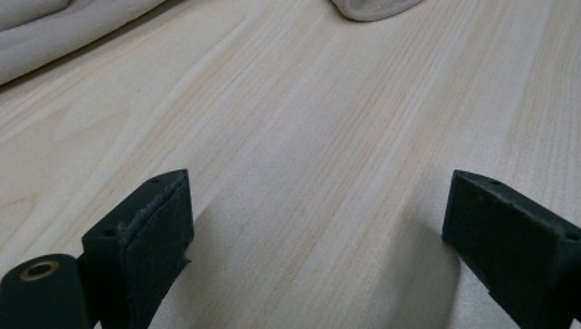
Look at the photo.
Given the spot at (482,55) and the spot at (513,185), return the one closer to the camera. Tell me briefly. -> The spot at (513,185), by the look of it.
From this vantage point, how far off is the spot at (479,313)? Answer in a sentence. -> It's about 9.3 centimeters away.
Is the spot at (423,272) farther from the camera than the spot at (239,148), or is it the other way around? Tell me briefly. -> The spot at (239,148), I'd say.
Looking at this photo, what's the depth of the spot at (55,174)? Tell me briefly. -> About 11.3 centimeters from the camera.
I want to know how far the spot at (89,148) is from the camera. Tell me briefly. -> Looks like 11.8 centimeters.
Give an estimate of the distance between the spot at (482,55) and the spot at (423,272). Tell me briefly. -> Straight line: 10.4 centimeters.
